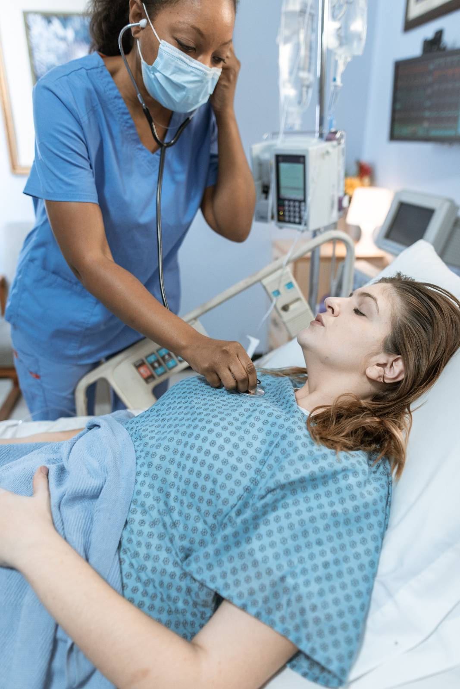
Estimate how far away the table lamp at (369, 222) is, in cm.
257.4
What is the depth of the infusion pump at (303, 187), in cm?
160.0
